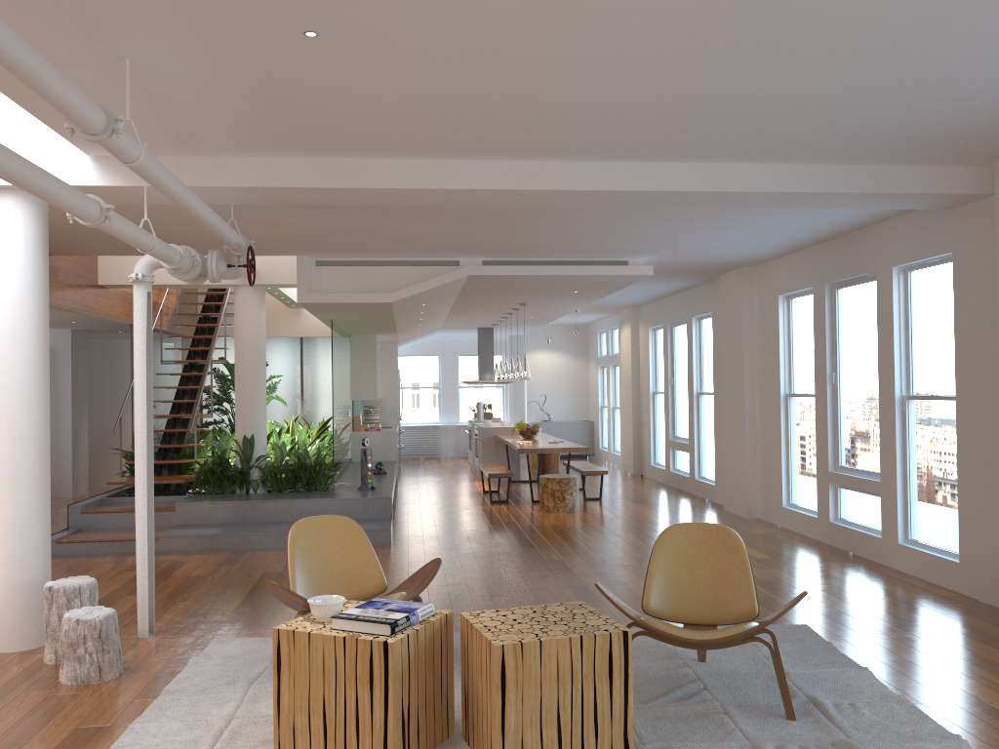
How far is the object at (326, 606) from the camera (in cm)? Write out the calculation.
Endpoints: (307, 601), (346, 601)
Actual size ≈ 16.0 cm
Size in the image = 346 - 307 = 39 px
Focal length ≈ 870 px
Distance = focal length × actual size / size in the image = 870 × 16.0 / 39 = 356.9 cm
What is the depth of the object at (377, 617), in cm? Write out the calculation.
Endpoints: (331, 623), (434, 609)
Actual size ≈ 41.5 cm
Size in the image = √((434 - 331)² + (623 - 609)²) = 104 px
Distance = focal length × actual size / size in the image = 870 × 41.5 / 104 = 347.2 cm
